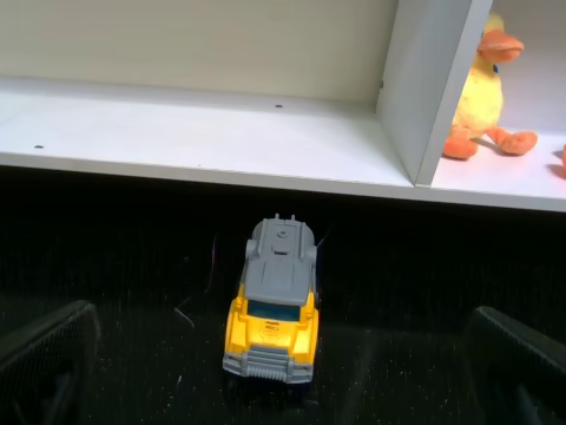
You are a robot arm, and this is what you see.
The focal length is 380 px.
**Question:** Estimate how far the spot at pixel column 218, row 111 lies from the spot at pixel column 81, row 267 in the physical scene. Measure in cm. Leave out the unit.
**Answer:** 19.9

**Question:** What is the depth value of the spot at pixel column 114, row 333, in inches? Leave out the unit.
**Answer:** 10.5

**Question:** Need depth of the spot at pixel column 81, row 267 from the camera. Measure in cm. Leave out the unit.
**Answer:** 31.8

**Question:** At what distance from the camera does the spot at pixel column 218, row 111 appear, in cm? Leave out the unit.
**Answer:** 39.1

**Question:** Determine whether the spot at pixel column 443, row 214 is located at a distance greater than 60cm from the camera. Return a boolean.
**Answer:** False

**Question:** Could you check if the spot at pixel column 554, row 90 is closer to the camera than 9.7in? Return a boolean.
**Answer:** False

